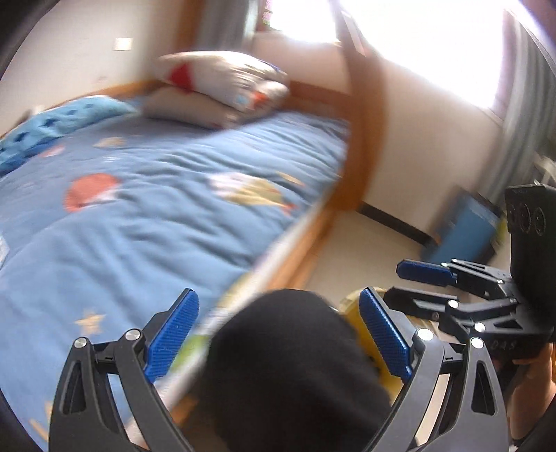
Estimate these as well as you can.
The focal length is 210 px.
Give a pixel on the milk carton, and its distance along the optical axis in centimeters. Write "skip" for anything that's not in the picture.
skip
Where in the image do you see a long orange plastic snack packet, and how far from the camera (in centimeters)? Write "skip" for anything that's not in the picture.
skip
If you measured straight from the pale floor at pixel x=375, y=250 to the spot at pixel x=182, y=222 with a ruler, what would you get? Roughly is fine. Write "skip" for anything that's not in the picture.
93 centimetres
What's the distance from my viewpoint to the spot at pixel x=393, y=294? Roughly is fine.
12 centimetres
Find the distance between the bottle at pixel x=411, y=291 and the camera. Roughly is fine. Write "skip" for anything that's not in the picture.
skip
